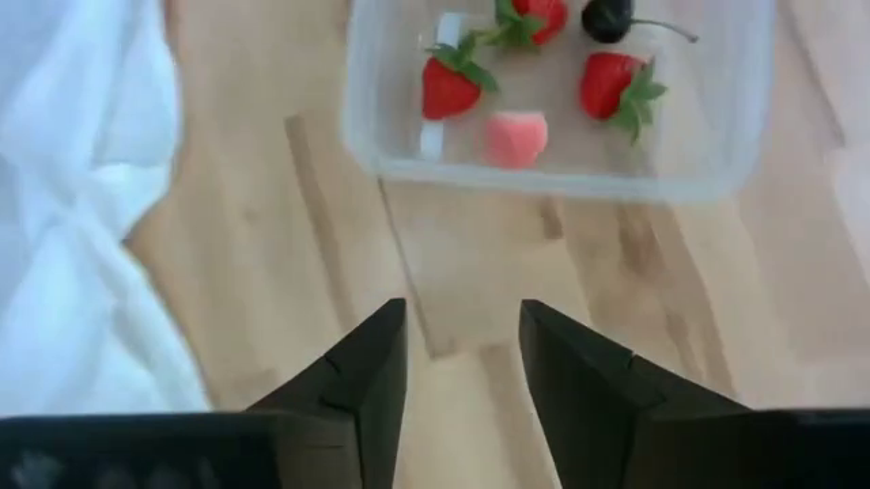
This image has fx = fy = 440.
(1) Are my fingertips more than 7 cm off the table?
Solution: Yes
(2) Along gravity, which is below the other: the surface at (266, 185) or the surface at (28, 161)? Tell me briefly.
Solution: Of the surface at (266, 185) and the surface at (28, 161), the surface at (266, 185) is lower.
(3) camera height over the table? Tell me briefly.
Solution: The camera is 24.2 cm above the table.
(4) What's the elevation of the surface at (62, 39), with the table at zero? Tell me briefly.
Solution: Relative to the table, the height of the surface at (62, 39) is 1.8 cm.
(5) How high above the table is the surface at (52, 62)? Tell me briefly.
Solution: The surface at (52, 62) is 1.8 cm above the table.
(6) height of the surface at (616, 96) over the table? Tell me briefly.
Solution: The surface at (616, 96) is 1.5 cm above the table.
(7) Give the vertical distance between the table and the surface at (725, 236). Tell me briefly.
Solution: The surface at (725, 236) is 0.0 cm above the table.
